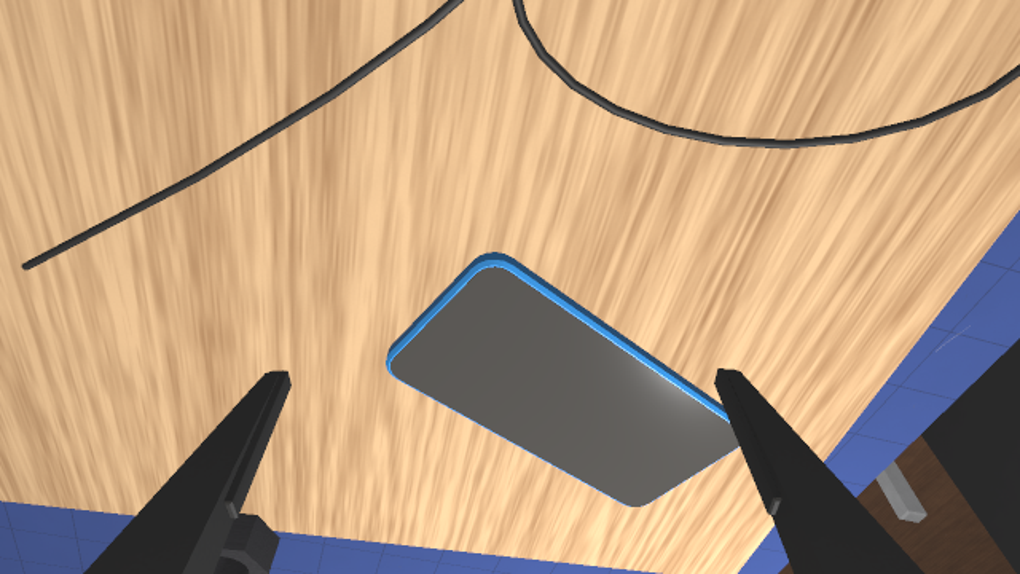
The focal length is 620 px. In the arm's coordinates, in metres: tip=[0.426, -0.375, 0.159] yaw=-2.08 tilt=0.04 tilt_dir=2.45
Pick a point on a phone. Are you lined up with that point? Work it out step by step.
Phone: pixel (560, 383)
Going straight down, the gripper lands at: (504, 188)
Error right in the picture ≈ 0.023 m
Error up in the picture ≈ -0.084 m
Picture right, in the arm's axes = (cos(yaw), sin(yaw)) = (cos(-2.08), sin(-2.08)) = (-0.487, -0.873)
Picture up, in the arm's axes = (-sin(yaw), cos(yaw)) = (0.873, -0.487)
Move = error right × picture right + error up × picture up = 0.023 × (-0.487, -0.873) + (-0.084) × (0.873, -0.487) = (-0.085, 0.021) m
Target = tip + move = (0.426, -0.375) + (-0.085, 0.021) = (0.341, -0.354) m
Distance to move = √((-0.085)² + 0.021²) = 0.088 m
Lined up (within 0.02 m)? 0.088 ≥ 0.02, so no
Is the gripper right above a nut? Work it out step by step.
Nut: pixel (247, 547)
Going straight down, the gripper lands at: (504, 188)
Error right in the picture ≈ -0.127 m
Error up in the picture ≈ -0.190 m
Picture right, in the arm's axes = (cos(yaw), sin(yaw)) = (cos(-2.08), sin(-2.08)) = (-0.487, -0.873)
Picture up, in the arm's axes = (-sin(yaw), cos(yaw)) = (0.873, -0.487)
Move = error right × picture right + error up × picture up = -0.127 × (-0.487, -0.873) + (-0.190) × (0.873, -0.487) = (-0.104, 0.203) m
Target = tip + move = (0.426, -0.375) + (-0.104, 0.203) = (0.322, -0.172) m
Distance to move = √((-0.104)² + 0.203²) = 0.228 m
Lined up (within 0.02 m)? 0.228 ≥ 0.02, so no
